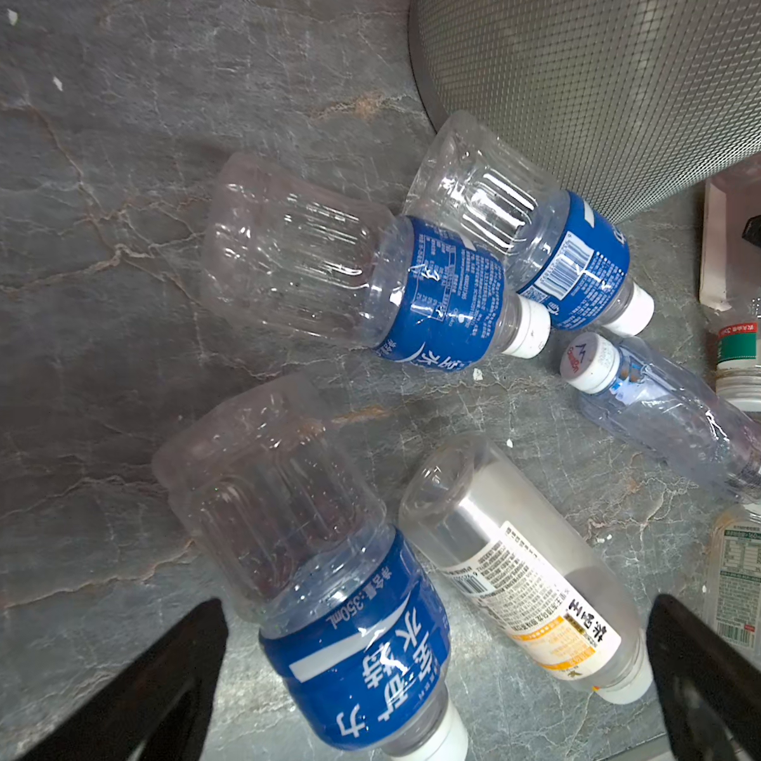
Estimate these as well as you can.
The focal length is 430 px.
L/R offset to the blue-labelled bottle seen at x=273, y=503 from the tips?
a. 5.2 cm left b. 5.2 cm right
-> a
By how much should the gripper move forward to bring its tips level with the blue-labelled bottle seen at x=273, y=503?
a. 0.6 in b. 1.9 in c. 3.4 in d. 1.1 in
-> b
